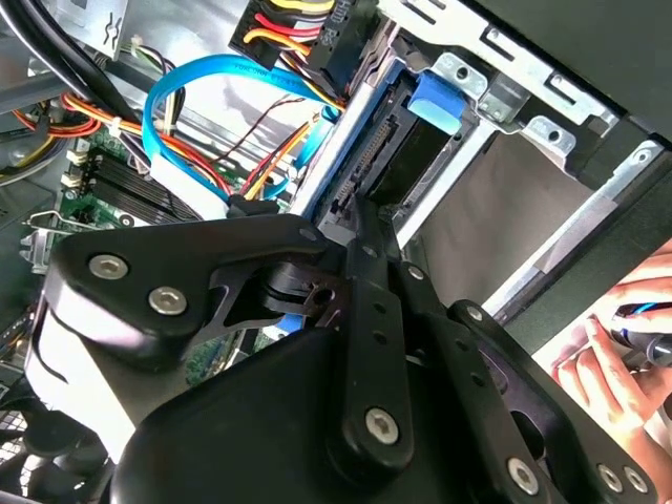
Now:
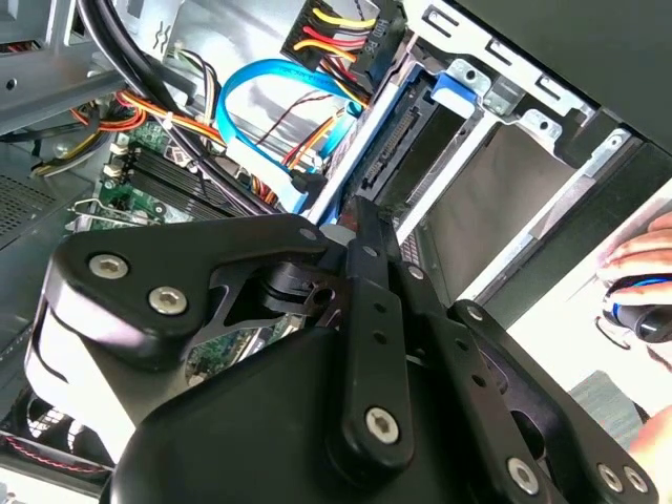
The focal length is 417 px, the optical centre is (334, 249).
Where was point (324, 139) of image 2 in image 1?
[302, 143]
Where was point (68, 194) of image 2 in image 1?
[25, 206]
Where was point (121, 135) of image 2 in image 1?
[81, 141]
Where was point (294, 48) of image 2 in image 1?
[244, 41]
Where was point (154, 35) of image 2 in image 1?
[104, 28]
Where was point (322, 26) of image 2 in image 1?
[276, 13]
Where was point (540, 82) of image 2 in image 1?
[550, 82]
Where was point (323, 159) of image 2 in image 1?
[299, 169]
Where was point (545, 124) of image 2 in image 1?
[555, 134]
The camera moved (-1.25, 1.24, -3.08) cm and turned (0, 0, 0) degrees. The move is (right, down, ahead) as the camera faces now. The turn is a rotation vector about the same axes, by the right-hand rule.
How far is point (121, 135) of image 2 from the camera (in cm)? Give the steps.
Same point in image 1: (81, 141)
Lens distortion: small
With the camera's turn undone = (81, 141) rotated by (0, 0, 0) degrees = (81, 141)
Disparity in x = 81 - 121 = -40 px
Pixels from centre = 81 - 334 = -253 px
Depth = (focal length · move right - pixels from centre · move ahead) / disparity = (417 · (-1.25) - (-253) · (-3.08)) / (-40) = (-521.25 - 779.24) / (-40) = -1300.49 / (-40) = 32.5 cm
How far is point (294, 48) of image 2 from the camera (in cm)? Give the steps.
Same point in image 1: (244, 41)
Lens distortion: small
With the camera's turn undone = (244, 41) rotated by (0, 0, 0) degrees = (244, 41)
Disparity in x = 244 - 294 = -50 px
Pixels from centre = 244 - 334 = -90 px
Depth = (focal length · move right - pixels from centre · move ahead) / disparity = (417 · (-1.25) - (-90) · (-3.08)) / (-50) = (-521.25 - 277.2) / (-50) = -798.45 / (-50) = 16.0 cm
